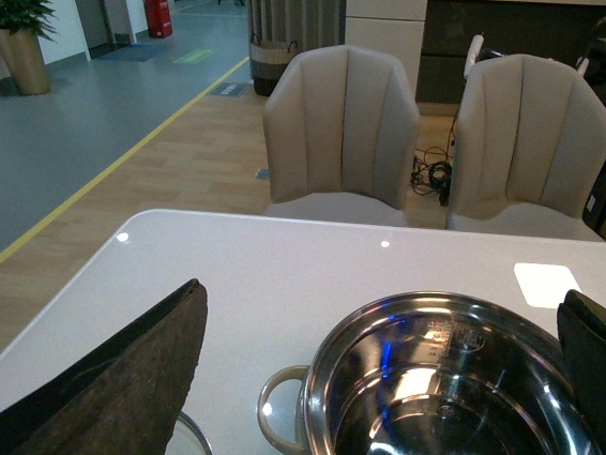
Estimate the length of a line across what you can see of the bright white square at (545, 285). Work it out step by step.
Actual size ≈ 9.5 cm
Edges: (519, 285), (578, 285)
Size in the image = 578 - 519 = 59 px
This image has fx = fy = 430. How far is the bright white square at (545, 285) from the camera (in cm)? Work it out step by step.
Distance = focal length * actual size / size in the image = 430 * 9.5 / 59 = 69.2 cm
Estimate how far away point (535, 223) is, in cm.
134.4
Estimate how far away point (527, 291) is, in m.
0.654
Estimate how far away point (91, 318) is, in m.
0.570
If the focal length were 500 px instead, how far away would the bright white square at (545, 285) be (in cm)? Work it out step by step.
Distance = focal length * actual size / size in the image = 500 * 9.5 / 59 = 80.5 cm
